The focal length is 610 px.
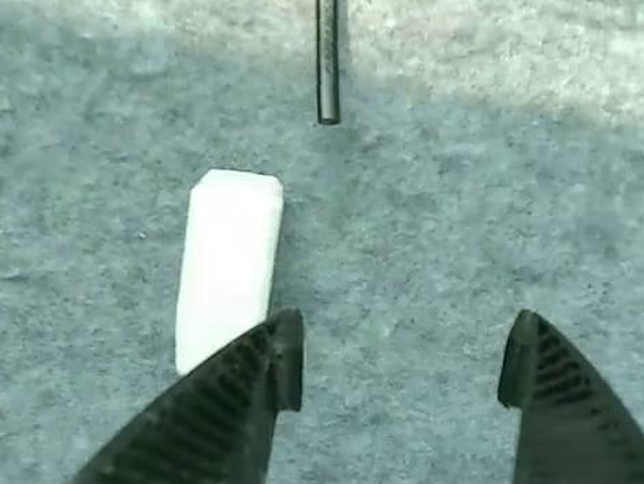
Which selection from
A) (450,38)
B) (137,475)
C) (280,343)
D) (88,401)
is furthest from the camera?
(88,401)

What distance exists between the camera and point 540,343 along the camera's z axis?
11.2 centimetres

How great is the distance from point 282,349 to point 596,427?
0.054 metres

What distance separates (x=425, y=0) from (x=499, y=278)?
0.079 metres

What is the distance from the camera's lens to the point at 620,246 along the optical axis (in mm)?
172

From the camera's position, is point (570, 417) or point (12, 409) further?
point (12, 409)

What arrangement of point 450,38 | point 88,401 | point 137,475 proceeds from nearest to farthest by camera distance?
point 137,475 → point 450,38 → point 88,401

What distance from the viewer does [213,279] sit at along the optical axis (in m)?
0.161

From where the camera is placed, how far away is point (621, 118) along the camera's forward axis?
0.538ft

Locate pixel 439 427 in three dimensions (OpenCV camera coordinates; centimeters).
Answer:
(3.5, 5.5, 18.5)

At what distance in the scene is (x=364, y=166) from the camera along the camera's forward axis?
0.168 metres

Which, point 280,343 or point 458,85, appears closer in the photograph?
point 280,343

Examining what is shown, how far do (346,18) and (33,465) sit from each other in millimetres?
156

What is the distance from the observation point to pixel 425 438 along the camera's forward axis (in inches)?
7.33

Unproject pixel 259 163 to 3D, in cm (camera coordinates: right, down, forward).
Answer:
(-1.7, -2.1, 16.8)

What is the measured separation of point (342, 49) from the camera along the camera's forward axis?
161mm

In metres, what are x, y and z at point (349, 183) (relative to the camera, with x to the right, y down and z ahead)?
(0.008, -0.016, 0.169)

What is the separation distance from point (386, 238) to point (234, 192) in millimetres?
44

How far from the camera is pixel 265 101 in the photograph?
0.164m

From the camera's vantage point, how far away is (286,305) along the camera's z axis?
0.582ft

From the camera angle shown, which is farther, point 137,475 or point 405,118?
point 405,118

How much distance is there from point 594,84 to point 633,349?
3.09 inches

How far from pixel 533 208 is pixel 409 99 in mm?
47
